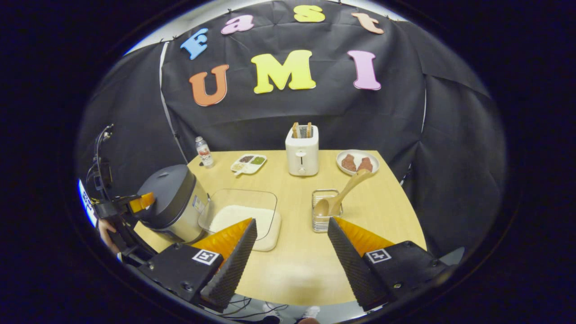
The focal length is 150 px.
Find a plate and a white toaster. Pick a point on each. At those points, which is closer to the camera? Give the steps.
Plate: at (358, 154), depth: about 68.2 cm
White toaster: at (300, 146), depth: about 52.3 cm
Comparison: 52.3 < 68.2
Answer: white toaster
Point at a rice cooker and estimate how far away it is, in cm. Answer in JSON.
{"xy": [174, 195], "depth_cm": 26.9}
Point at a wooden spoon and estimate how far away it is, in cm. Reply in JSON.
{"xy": [326, 208], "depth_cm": 35.0}
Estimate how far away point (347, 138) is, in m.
0.831
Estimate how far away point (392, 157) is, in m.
0.824
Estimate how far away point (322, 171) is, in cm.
61.9
